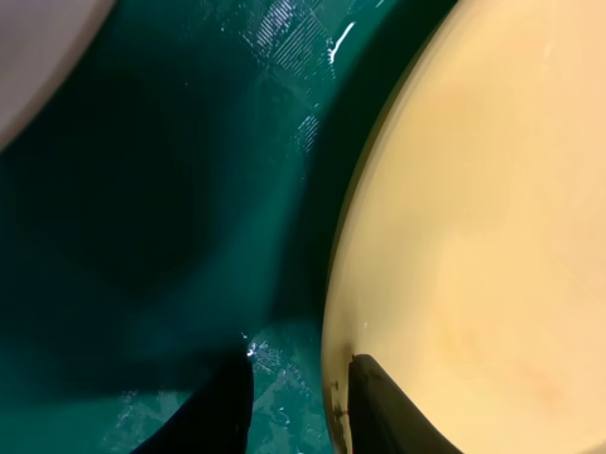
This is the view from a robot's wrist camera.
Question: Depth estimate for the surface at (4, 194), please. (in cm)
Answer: 7.1

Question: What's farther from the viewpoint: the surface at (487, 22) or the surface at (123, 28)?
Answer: surface at (487, 22)

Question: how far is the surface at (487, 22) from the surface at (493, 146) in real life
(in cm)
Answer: 2.8

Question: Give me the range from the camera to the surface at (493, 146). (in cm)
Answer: 9.9

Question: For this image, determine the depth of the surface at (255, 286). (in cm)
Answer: 9.1

